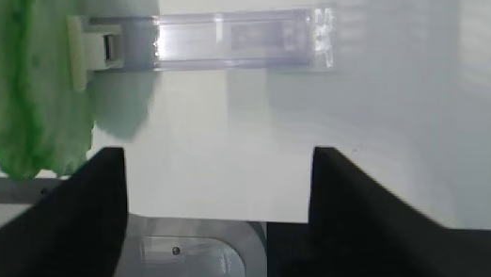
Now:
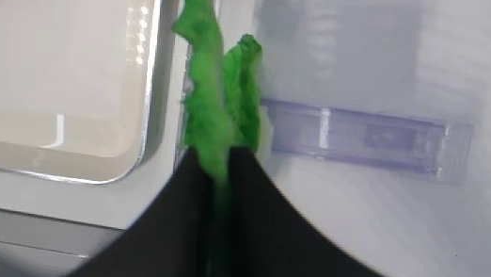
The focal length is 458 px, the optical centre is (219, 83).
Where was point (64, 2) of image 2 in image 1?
out of view
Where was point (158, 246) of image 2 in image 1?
on the gripper
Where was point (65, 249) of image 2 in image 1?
hidden
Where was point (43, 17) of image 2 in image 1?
out of view
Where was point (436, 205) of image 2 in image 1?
[320, 100]
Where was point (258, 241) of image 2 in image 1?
on the gripper
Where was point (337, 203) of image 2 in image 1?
[217, 117]
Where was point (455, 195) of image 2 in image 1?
[338, 85]
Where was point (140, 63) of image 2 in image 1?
out of view
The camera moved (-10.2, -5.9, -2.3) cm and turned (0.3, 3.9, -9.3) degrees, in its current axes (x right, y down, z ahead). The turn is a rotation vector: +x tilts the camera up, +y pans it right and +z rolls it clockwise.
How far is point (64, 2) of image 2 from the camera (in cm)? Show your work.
In image 1: out of view, so can't triangulate
Depth ≈ 29.3 cm
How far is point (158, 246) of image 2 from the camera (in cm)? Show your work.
In image 1: it moves with the camera, so can't triangulate
Depth ≈ 7.3 cm
